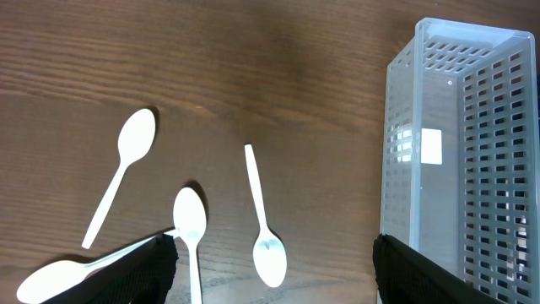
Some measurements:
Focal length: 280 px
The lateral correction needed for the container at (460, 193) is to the right.
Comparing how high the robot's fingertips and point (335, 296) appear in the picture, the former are higher.
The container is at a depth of 13.7 inches.
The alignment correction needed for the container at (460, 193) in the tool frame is 9.5 inches to the right and 5.1 inches down.
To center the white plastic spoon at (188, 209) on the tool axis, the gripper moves 3.7 inches to the left and 4.9 inches down.
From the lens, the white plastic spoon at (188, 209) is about 12.3 inches away.
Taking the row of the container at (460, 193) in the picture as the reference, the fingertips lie below it.
